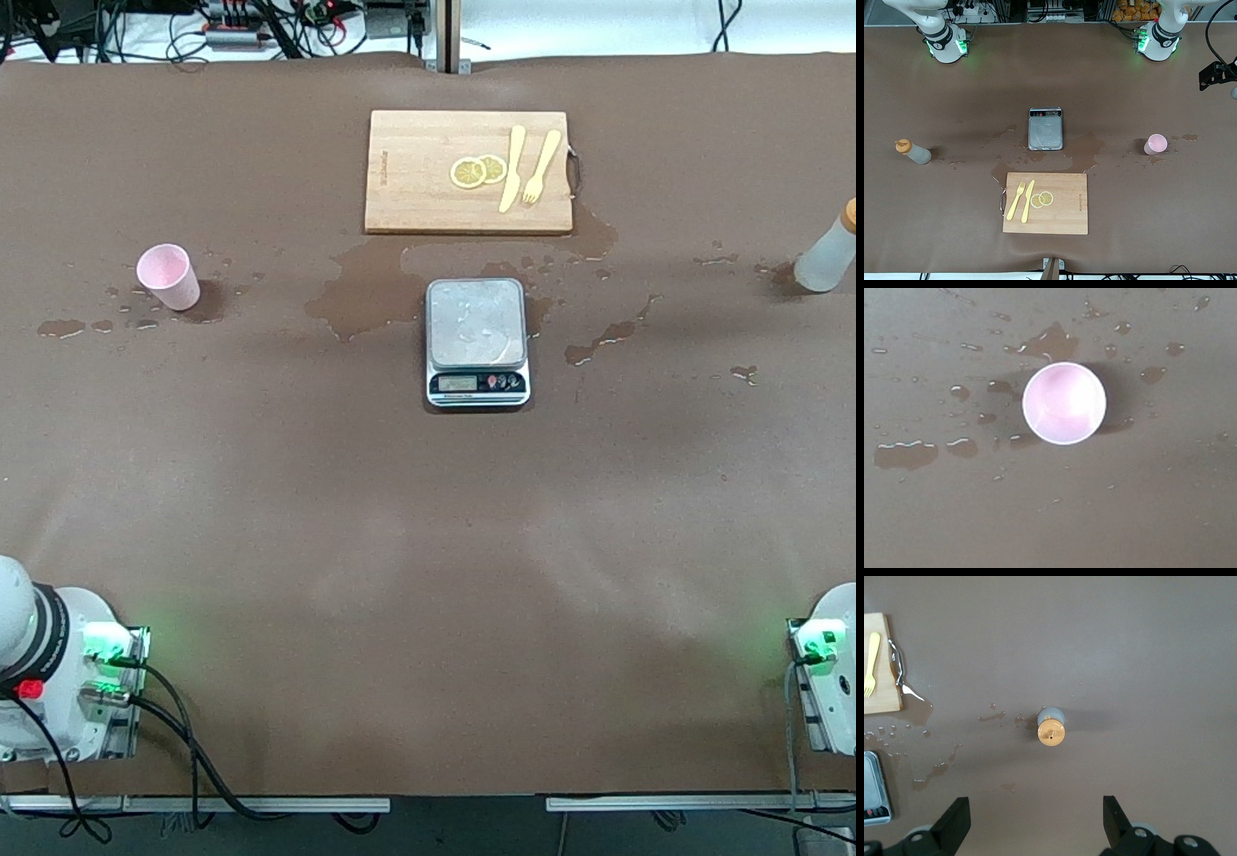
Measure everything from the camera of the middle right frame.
To grasp the cup near (1064,403), the gripper must open about 3 in.
